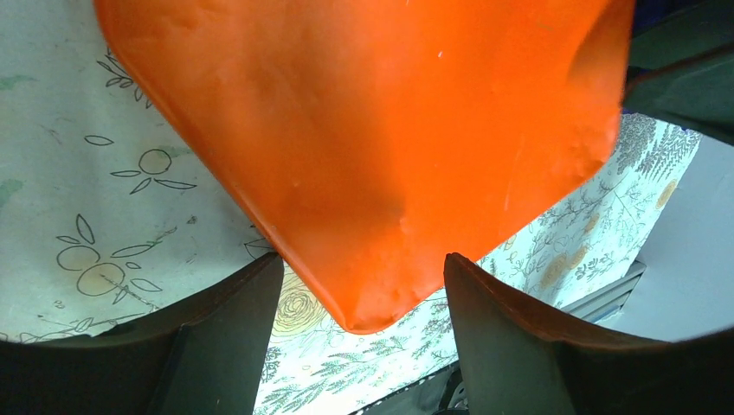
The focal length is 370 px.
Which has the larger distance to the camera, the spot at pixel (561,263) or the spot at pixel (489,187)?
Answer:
the spot at pixel (561,263)
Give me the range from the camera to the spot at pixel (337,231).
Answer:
14.8 cm
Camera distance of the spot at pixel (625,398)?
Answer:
5.0 cm
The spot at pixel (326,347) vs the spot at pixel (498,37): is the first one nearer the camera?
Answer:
no
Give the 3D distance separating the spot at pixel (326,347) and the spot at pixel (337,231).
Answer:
8.1 cm
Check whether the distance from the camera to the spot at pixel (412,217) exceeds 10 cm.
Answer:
yes
